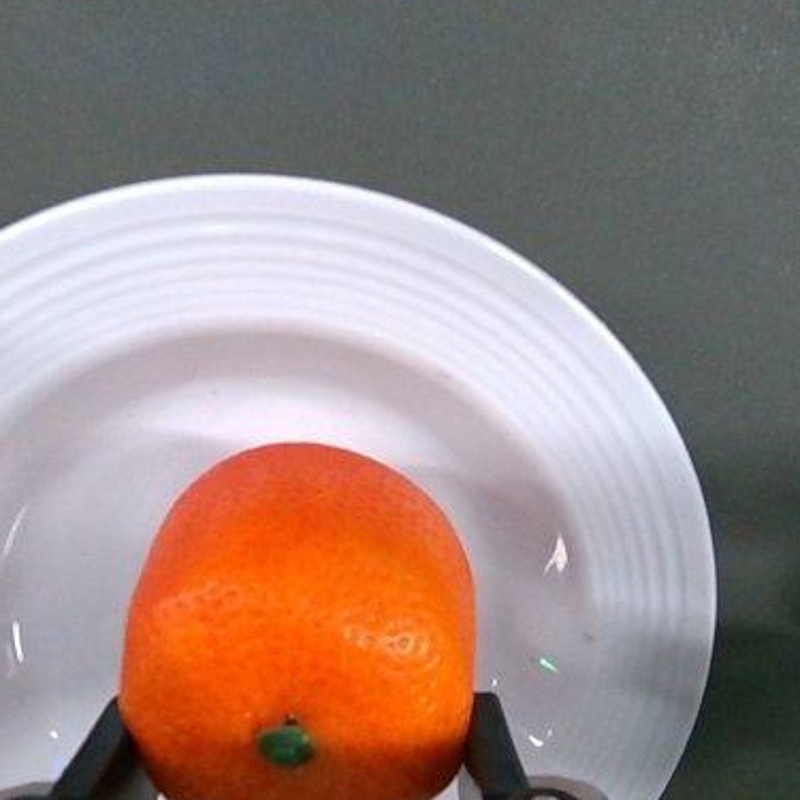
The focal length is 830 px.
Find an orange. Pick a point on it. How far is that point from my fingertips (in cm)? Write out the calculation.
Where the fingertips would meet: at (306, 769), depth ~ 16.4 cm
Orange: at (301, 641), depth ~ 12.9 cm
Ahead = object depth - fingertip depth = 12.9 - 16.4 = -3.5 cm
Right of the fingertips ~ 0.1 cm
Down from the fingertips ~ -3.3 cm
Distance = sqrt(ahead**2 + right**2 + down**2) = sqrt((-3.5)**2 + 0.1**2 + (-3.3)**2) = 4.8 cm
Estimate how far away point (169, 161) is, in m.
0.192
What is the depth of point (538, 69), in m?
0.191
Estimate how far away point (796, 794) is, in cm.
25.9
